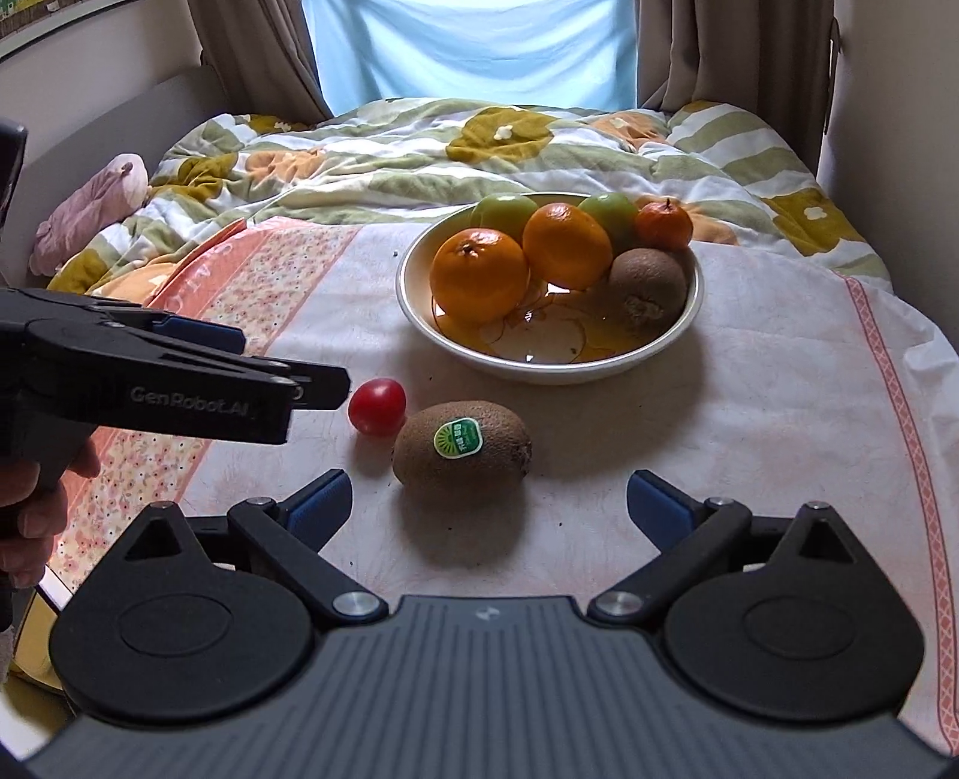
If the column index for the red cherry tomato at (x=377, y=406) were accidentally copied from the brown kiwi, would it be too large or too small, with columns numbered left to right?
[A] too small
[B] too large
[B]

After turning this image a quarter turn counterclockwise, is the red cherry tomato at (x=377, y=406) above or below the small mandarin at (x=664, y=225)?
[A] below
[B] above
[A]

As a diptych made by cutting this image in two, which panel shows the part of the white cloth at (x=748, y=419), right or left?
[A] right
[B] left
[A]

